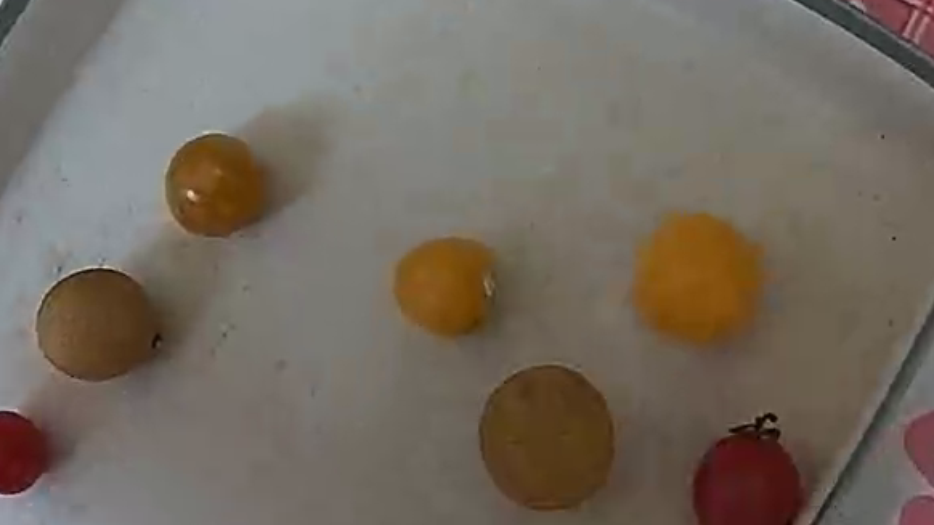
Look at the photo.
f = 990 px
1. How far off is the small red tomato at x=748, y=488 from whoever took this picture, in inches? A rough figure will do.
approx. 7 in
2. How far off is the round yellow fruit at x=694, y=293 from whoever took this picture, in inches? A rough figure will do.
approx. 7 in
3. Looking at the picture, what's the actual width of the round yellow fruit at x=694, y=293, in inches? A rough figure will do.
approx. 1 in
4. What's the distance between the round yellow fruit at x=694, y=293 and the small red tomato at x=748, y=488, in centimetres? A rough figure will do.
approx. 4 cm
